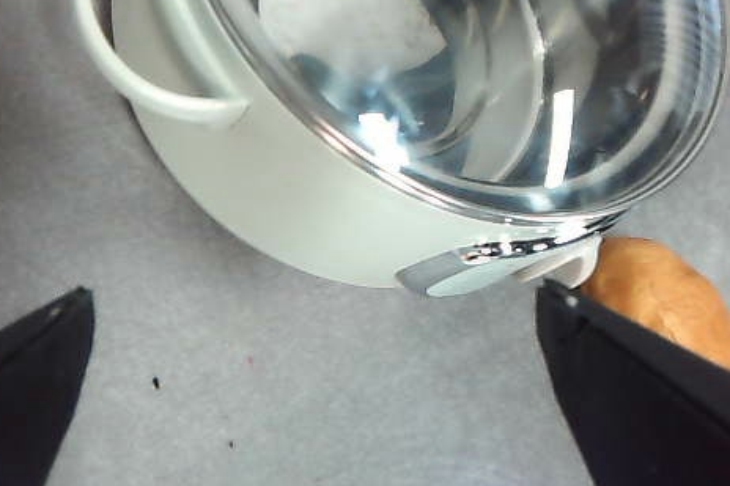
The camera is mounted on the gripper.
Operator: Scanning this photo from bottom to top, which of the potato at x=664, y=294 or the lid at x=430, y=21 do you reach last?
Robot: the lid
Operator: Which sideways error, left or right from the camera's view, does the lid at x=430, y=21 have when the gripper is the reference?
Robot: right
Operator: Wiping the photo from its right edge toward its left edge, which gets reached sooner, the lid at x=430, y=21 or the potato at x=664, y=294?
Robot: the potato
